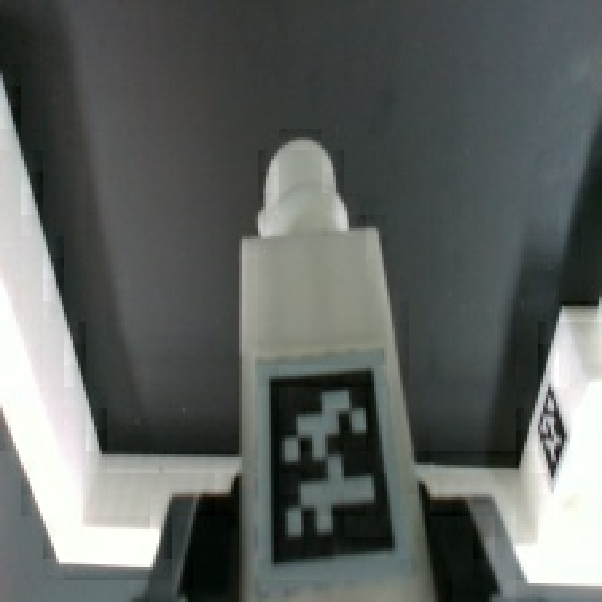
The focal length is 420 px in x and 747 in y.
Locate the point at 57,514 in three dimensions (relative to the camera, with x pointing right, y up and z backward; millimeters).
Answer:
(-140, -70, -241)

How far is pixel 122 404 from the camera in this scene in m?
0.24

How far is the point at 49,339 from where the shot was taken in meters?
0.21

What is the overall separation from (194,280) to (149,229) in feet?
0.08

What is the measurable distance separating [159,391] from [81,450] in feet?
0.16

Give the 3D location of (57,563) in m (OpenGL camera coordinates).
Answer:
(-0.177, -0.107, -0.304)

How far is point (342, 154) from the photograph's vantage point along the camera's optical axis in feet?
0.60

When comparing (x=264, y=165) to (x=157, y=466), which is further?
(x=157, y=466)

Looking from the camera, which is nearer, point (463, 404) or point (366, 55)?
point (366, 55)

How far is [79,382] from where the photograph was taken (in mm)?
237

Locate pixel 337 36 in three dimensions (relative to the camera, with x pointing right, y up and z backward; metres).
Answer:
(0.012, 0.057, -0.166)

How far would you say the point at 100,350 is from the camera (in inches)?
9.06

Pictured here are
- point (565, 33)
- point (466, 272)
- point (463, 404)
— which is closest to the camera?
point (565, 33)

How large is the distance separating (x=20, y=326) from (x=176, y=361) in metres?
0.07

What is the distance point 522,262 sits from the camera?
199mm

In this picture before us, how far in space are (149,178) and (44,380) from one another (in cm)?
8.3

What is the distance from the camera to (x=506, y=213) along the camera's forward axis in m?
0.19

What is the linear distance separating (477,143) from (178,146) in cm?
12.8

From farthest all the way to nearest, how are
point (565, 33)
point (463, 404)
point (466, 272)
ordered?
point (463, 404)
point (466, 272)
point (565, 33)

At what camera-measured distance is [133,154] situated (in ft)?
0.61

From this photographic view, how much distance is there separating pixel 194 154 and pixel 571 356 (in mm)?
181

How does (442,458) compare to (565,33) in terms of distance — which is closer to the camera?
(565,33)

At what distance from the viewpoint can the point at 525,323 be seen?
0.695 feet
